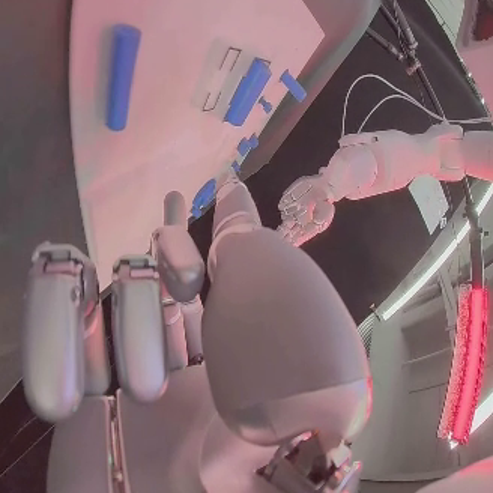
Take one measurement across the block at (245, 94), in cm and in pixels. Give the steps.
True size ~ 6.2 cm
Edges: (230, 122), (265, 61)
Size in pixels = sqrt((265 - 230)**2 + (122 - 61)**2) = 70 px
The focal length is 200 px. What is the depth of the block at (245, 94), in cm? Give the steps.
Depth = focal length * true size / size in pixels = 200 * 6.2 / 70 = 17.7 cm
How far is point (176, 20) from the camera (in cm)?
9.2
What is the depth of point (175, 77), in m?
0.13
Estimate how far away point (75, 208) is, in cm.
14.3
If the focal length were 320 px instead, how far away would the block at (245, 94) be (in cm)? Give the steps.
Depth = focal length * true size / size in pixels = 320 * 6.2 / 70 = 28.3 cm
